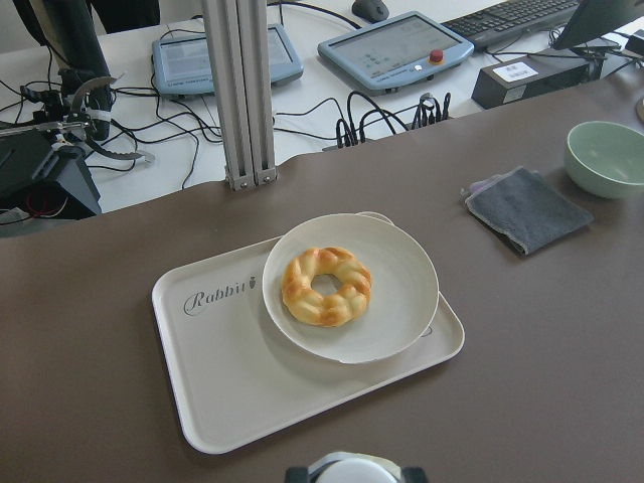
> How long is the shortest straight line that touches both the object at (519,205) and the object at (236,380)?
6.0 in
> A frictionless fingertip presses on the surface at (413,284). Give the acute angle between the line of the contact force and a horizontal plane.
64°
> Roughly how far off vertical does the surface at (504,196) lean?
86°
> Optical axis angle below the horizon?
49°
